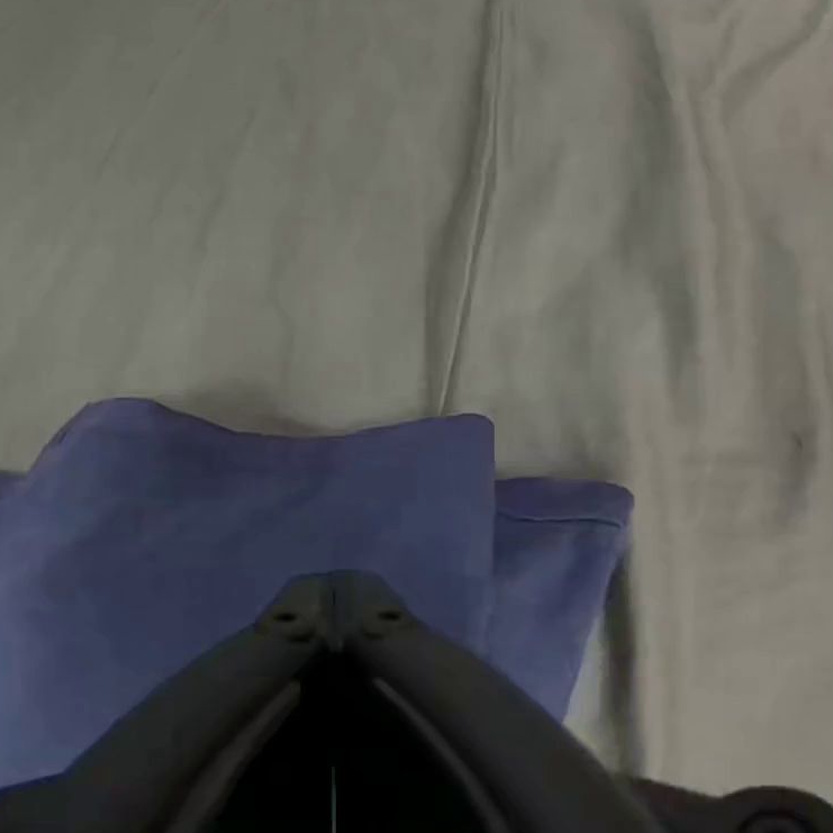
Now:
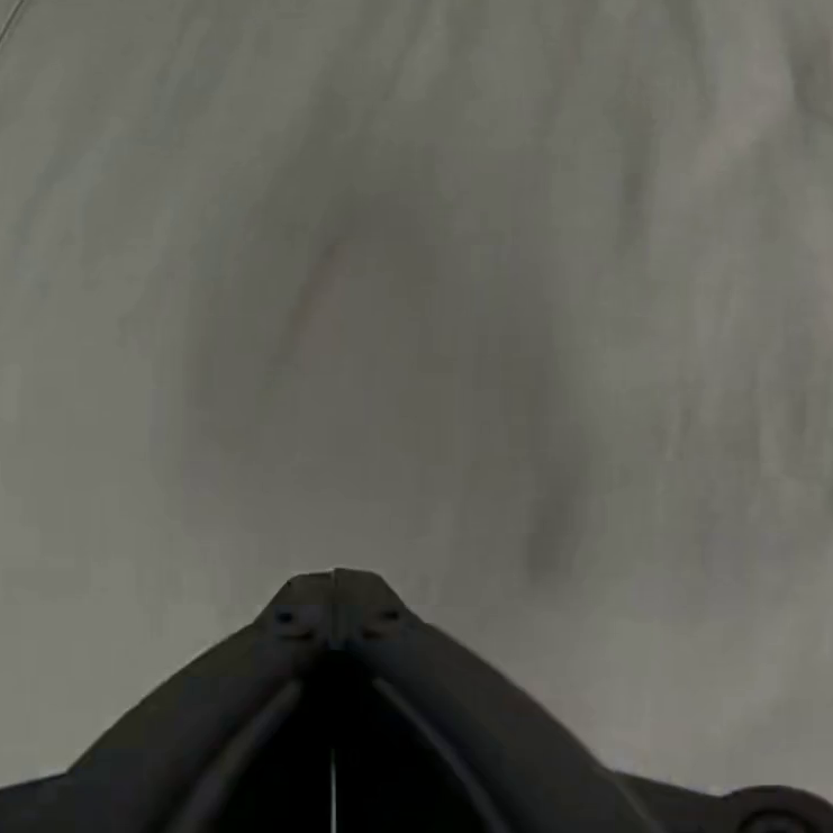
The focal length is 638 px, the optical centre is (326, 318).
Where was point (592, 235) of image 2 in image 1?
[93, 385]
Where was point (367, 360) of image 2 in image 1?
out of view
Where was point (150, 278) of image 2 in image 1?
out of view
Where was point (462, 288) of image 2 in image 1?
[21, 418]
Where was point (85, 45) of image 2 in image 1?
out of view
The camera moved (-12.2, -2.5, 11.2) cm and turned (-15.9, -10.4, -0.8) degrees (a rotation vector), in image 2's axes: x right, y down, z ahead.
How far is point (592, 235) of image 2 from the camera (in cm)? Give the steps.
Match in image 1: (93, 385)
Lens distortion: too large to triangulate
Estimated depth ≈ 16.0 cm
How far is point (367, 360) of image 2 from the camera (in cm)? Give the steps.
Match in image 1: out of view, so can't triangulate
Estimated depth ≈ 17.2 cm
